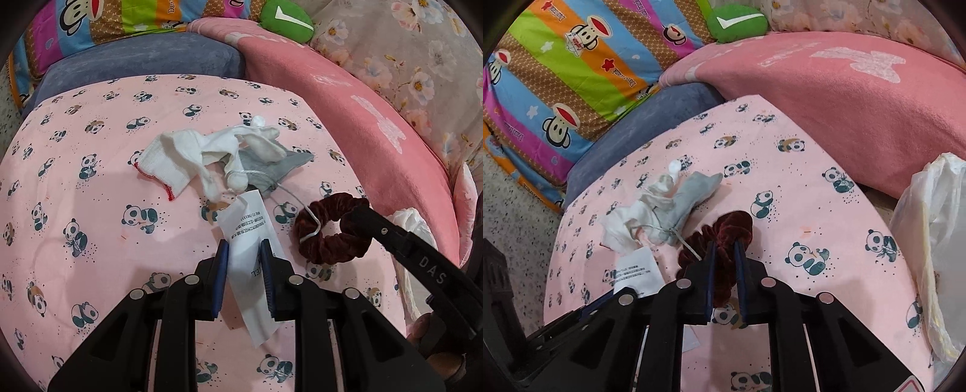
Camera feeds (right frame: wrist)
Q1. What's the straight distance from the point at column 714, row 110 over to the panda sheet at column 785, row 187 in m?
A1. approximately 0.262 meters

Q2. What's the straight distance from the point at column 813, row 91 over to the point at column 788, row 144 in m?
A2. approximately 0.179 meters

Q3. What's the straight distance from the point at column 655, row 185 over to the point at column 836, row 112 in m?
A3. approximately 0.333 meters

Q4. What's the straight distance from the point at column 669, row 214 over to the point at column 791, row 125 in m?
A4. approximately 0.204 meters

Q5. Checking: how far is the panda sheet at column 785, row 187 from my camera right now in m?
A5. approximately 0.187 meters

